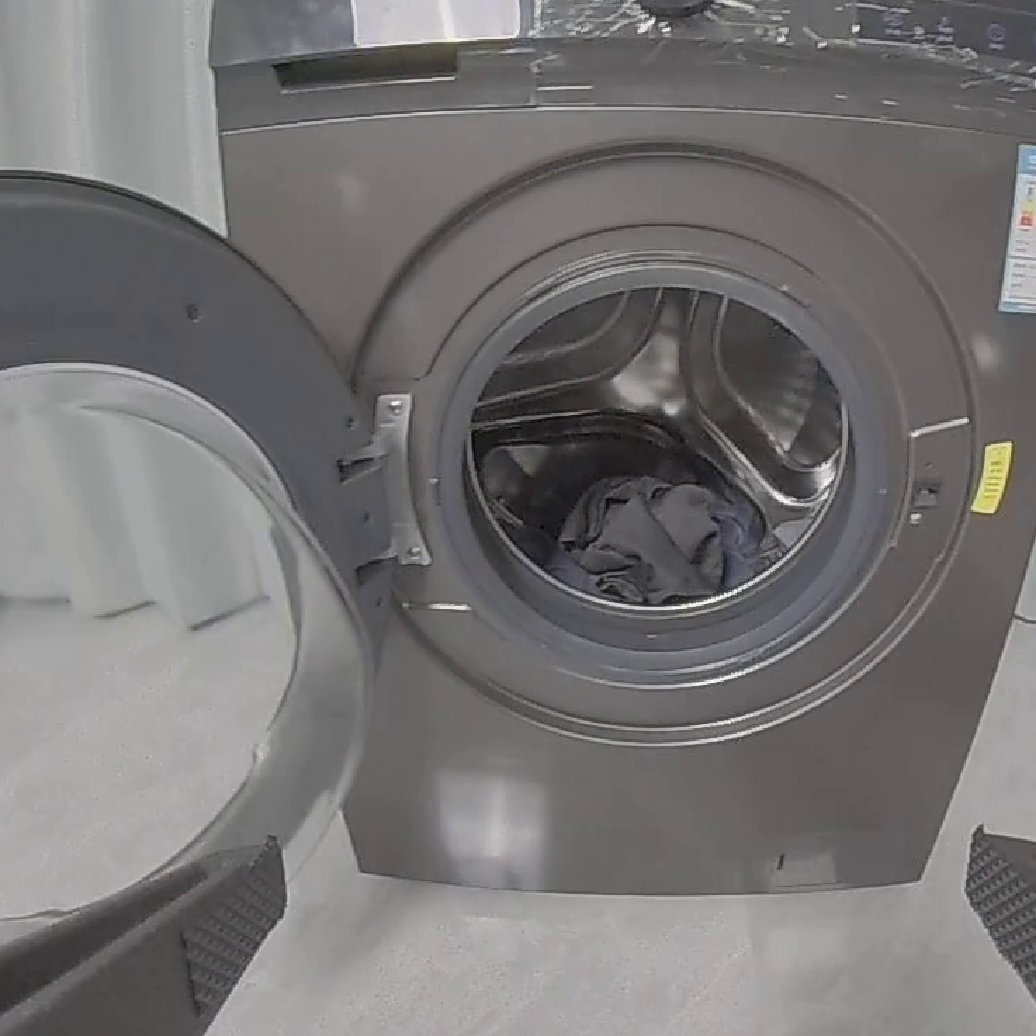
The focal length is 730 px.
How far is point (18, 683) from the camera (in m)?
0.93
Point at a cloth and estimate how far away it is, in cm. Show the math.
Pixel: (644, 541)
Opposite edges: (651, 603), (673, 480)
Apparent size = √((673 - 651)² + (603 - 480)²) = 125 px
Physical size ≈ 11.6 cm
Distance from the camera = focal length · physical size / apparent size = 730 · 11.6 / 125 = 67.7 cm
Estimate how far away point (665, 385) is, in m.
0.78
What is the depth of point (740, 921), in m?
0.67
